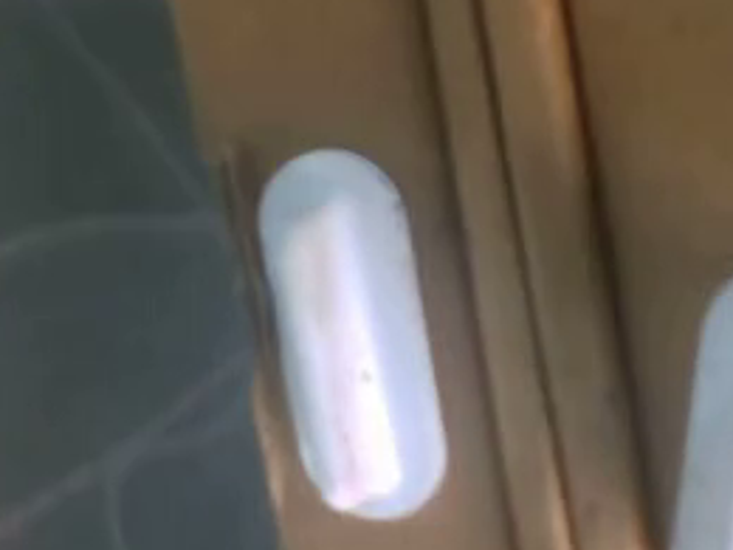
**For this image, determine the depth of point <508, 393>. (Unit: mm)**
It's 174 mm away.

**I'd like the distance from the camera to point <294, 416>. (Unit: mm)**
About 181 mm.

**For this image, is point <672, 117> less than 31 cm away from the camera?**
Yes.

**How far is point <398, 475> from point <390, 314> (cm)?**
My estimate is 1.7 cm.

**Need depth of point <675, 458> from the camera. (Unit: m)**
0.169 m from the camera.

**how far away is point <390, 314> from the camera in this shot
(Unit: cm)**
Around 17.4 cm.

